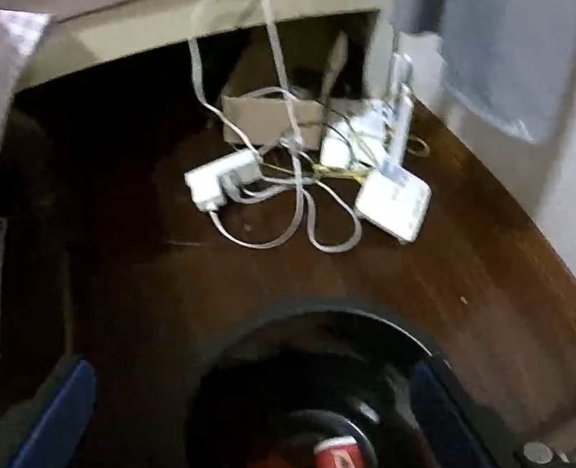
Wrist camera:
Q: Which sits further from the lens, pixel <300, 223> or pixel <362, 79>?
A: Of pixel <362, 79> and pixel <300, 223>, the one sitting further away is pixel <362, 79>.
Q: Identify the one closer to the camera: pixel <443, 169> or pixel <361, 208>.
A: In this photo, of pixel <443, 169> and pixel <361, 208>, the one closer to the camera is pixel <361, 208>.
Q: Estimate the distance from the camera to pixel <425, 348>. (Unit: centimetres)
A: The image puts pixel <425, 348> at a depth of 35.2cm.
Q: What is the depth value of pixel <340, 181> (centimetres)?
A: The depth of pixel <340, 181> is 81.7cm.
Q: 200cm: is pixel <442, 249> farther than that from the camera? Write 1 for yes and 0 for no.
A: 0
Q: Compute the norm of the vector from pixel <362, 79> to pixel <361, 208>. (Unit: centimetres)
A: Between pixel <362, 79> and pixel <361, 208>, the distance is 39.9cm.
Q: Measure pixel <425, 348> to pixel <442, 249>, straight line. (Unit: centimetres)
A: Between pixel <425, 348> and pixel <442, 249>, the distance is 41.0cm.
